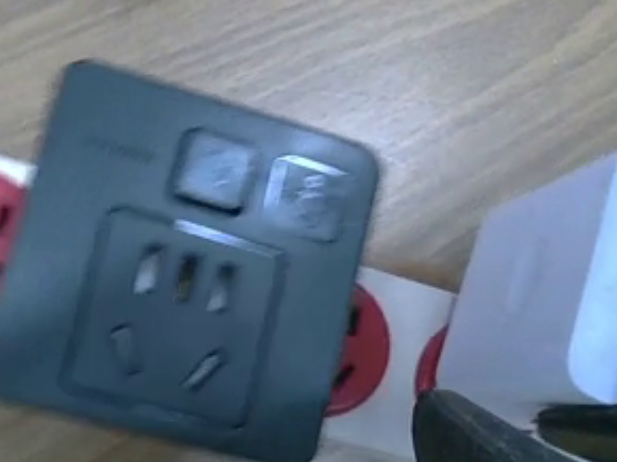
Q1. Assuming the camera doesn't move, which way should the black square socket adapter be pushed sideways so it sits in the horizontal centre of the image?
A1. right

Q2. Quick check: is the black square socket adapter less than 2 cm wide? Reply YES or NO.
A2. NO

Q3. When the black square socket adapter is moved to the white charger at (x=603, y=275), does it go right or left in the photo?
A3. right

